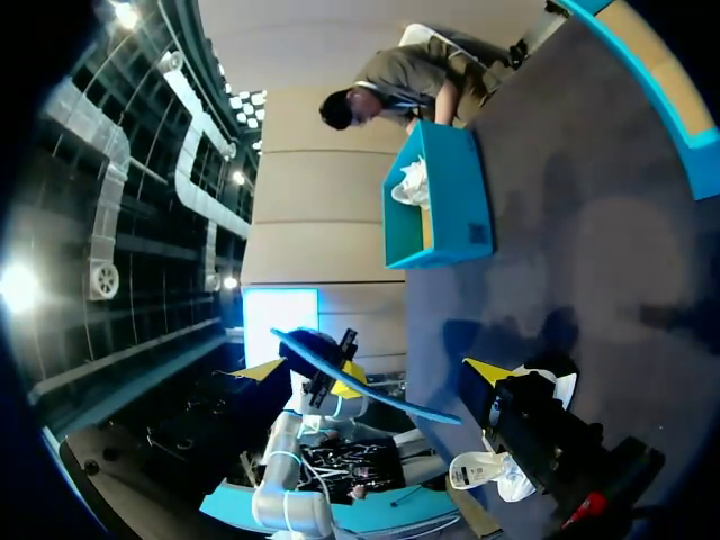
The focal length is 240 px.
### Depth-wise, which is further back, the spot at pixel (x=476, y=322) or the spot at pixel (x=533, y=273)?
The spot at pixel (x=476, y=322)

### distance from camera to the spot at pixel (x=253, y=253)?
6 feet

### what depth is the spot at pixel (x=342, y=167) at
7 feet

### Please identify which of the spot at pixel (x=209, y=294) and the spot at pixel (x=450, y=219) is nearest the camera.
The spot at pixel (x=450, y=219)

